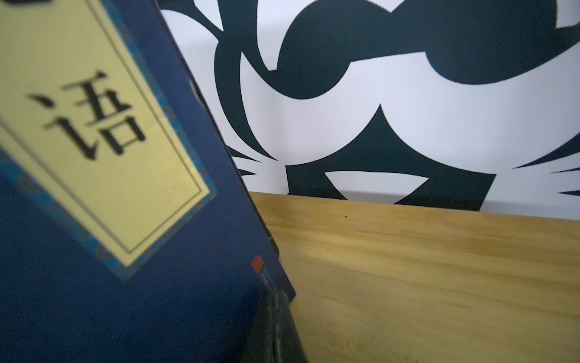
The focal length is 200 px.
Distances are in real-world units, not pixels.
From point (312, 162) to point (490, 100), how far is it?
0.178 metres

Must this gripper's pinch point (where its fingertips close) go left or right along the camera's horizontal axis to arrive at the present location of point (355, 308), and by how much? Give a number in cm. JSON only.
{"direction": "right", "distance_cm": 4.2}

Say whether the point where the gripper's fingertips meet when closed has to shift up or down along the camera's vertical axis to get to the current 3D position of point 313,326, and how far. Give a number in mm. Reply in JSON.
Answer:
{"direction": "down", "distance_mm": 18}

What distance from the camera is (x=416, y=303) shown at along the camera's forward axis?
0.103 metres

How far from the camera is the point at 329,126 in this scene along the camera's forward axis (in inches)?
9.56

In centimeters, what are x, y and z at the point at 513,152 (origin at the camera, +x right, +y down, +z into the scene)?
(22.7, -2.9, 19.6)

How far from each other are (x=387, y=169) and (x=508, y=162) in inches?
4.18

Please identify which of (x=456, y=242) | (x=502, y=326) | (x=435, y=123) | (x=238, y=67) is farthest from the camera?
(x=238, y=67)

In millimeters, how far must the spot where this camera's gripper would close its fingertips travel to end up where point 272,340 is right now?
31

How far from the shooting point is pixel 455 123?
0.198 meters

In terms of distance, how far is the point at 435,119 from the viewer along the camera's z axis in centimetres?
20.2

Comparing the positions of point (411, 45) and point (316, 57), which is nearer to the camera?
point (411, 45)

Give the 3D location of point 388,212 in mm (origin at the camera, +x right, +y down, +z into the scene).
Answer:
(82, 20, 150)

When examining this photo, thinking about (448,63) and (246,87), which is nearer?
(448,63)

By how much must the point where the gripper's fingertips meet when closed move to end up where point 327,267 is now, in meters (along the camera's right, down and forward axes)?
(0.032, -0.002, 0.031)

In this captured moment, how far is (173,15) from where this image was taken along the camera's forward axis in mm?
230

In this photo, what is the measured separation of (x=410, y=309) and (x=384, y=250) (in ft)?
0.106

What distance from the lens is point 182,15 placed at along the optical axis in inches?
8.87

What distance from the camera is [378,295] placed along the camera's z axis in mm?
109

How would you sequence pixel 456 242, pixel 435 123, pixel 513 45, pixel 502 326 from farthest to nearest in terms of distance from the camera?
pixel 435 123, pixel 513 45, pixel 456 242, pixel 502 326

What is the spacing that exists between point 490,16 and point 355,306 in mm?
219

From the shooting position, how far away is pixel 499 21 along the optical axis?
0.502 feet

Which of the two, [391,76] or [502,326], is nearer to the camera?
[502,326]

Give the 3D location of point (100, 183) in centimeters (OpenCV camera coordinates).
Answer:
(-4.2, 0.0, 4.8)

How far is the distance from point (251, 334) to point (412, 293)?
90 millimetres

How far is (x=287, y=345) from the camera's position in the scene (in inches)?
2.44
